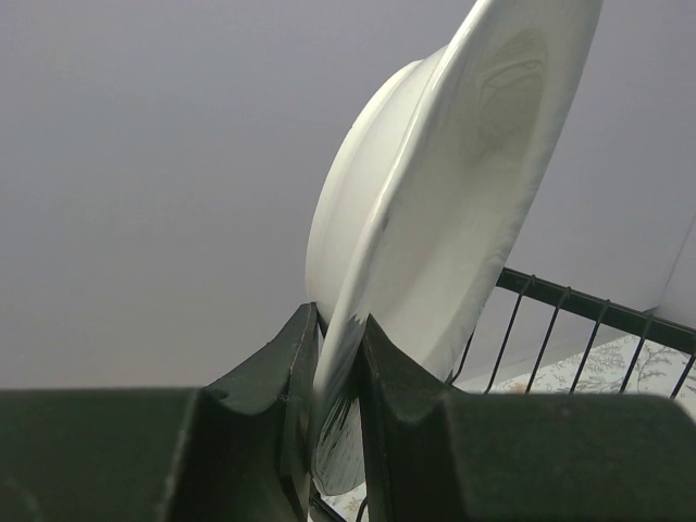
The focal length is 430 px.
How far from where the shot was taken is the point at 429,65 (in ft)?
0.406

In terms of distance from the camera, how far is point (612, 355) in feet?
1.746

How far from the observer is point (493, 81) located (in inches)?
6.60

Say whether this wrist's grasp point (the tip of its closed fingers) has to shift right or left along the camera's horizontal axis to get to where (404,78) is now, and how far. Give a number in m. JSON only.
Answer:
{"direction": "right", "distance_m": 0.021}

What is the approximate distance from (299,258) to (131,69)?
0.598 ft

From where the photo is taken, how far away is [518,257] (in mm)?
450

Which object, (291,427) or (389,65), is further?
(389,65)

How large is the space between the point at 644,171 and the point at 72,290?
548 mm

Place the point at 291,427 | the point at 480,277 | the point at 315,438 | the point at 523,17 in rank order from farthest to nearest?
the point at 480,277, the point at 523,17, the point at 315,438, the point at 291,427

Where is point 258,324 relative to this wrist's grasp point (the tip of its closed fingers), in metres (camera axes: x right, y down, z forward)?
(-0.073, 0.036, 0.239)

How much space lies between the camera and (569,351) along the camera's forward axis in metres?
0.546

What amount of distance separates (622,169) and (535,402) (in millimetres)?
494

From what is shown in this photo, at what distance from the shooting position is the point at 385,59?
0.301 m

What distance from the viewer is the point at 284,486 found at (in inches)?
2.55

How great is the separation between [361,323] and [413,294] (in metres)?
0.112

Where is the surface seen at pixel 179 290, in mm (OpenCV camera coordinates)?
(-130, 21, 346)

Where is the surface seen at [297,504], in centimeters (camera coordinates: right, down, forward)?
(-0.8, 4.5, 8.0)

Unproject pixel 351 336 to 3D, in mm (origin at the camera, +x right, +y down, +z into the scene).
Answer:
(3, 18, 108)

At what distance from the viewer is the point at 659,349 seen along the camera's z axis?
52.9 cm

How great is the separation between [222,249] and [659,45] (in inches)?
16.24

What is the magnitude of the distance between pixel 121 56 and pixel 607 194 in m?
0.456

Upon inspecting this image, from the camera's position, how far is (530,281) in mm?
288

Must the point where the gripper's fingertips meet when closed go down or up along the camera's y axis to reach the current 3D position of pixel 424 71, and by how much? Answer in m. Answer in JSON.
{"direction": "up", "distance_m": 0.074}

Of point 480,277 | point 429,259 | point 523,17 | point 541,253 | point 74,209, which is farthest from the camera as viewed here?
point 541,253

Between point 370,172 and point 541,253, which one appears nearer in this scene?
point 370,172

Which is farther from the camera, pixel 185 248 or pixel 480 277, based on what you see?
pixel 185 248

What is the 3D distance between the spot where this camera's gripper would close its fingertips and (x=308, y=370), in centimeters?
5.3
